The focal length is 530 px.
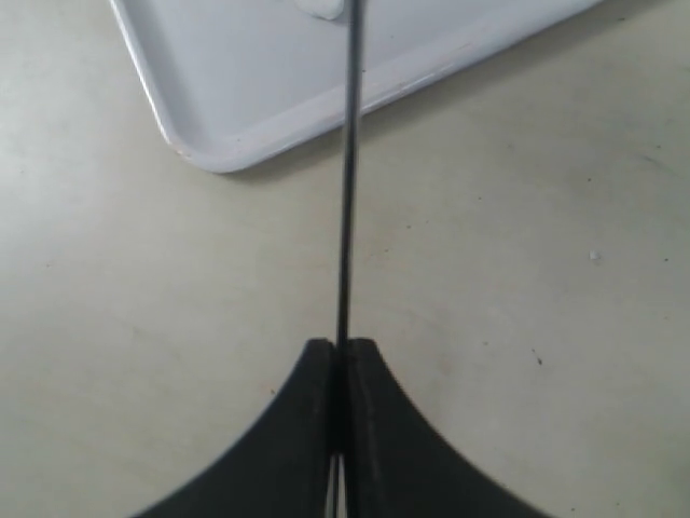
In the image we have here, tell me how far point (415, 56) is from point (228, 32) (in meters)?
0.09

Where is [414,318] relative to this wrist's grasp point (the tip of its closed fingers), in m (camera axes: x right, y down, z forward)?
(0.031, 0.003, 0.106)

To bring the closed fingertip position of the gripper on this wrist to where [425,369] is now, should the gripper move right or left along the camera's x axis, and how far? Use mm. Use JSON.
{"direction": "right", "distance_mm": 35}

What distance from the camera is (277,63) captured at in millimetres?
247

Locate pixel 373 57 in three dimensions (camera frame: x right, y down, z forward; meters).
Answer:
(0.014, -0.081, 0.241)

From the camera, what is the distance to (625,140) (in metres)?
0.22

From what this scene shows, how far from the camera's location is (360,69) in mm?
239

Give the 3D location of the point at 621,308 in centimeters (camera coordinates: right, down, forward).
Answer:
(11.2, 2.9, 21.6)

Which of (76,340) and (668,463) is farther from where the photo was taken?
(76,340)

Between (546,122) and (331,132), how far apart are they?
0.305 feet

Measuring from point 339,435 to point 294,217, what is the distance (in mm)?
145

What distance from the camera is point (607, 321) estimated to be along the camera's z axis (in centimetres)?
21.6

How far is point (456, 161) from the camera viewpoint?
0.23 meters

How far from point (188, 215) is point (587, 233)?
0.572ft

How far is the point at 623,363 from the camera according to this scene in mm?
214

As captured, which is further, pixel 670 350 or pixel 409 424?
pixel 670 350

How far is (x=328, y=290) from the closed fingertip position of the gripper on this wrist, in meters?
0.11

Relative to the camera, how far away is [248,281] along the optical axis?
0.24 m

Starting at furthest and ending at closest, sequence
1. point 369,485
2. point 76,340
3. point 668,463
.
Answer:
1. point 76,340
2. point 668,463
3. point 369,485

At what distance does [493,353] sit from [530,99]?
110 mm

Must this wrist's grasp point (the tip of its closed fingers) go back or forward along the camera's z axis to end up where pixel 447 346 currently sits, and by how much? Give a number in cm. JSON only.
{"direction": "forward", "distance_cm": 10.3}

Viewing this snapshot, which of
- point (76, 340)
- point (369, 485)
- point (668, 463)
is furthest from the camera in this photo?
point (76, 340)

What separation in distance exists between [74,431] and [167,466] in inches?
1.83

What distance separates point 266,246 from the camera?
0.24 meters

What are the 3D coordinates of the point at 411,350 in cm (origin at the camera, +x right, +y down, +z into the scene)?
(2.9, 4.8, 22.5)

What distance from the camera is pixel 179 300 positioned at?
9.50 inches
